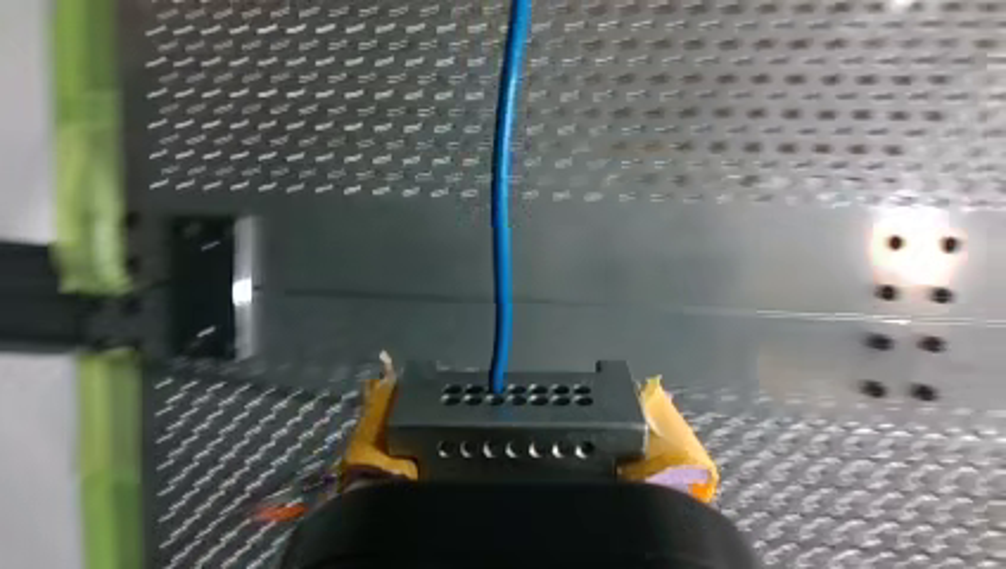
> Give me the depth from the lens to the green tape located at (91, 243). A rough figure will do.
51 centimeters.
